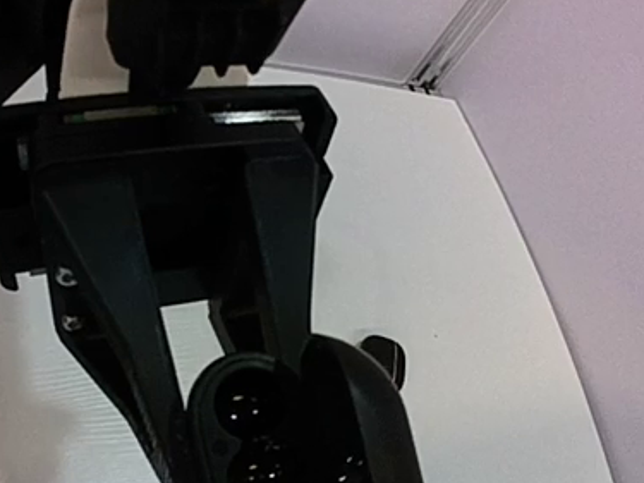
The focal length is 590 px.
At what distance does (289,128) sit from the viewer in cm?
15.4

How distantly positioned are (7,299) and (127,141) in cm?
33.5

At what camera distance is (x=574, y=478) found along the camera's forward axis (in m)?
0.553

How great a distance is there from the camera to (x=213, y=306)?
17.5 centimetres

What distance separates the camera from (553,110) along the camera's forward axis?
2.235ft

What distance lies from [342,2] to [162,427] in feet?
2.289

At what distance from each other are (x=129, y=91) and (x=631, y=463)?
25.80 inches

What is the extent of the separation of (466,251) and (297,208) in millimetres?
545

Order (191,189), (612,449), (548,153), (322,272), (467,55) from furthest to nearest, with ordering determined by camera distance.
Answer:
(467,55), (548,153), (612,449), (322,272), (191,189)

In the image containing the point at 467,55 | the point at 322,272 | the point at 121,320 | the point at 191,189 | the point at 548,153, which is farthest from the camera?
the point at 467,55

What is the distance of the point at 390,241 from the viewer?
61.2cm

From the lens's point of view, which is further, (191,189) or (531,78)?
(531,78)

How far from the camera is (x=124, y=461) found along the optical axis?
376 mm

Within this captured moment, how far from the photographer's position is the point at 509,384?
1.900 ft

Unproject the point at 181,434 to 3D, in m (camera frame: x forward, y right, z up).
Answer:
(0.110, -0.028, -0.038)

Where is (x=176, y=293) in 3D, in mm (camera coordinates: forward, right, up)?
(173, -44, -15)

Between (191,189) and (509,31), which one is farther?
(509,31)

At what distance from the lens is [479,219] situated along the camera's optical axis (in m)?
0.703

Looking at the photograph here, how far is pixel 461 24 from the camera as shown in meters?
0.788

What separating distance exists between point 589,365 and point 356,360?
63.0 cm

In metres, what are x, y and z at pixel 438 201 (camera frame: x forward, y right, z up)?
(0.684, 0.137, 0.047)

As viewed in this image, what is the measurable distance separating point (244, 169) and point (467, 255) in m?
0.549

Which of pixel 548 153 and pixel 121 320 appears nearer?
pixel 121 320
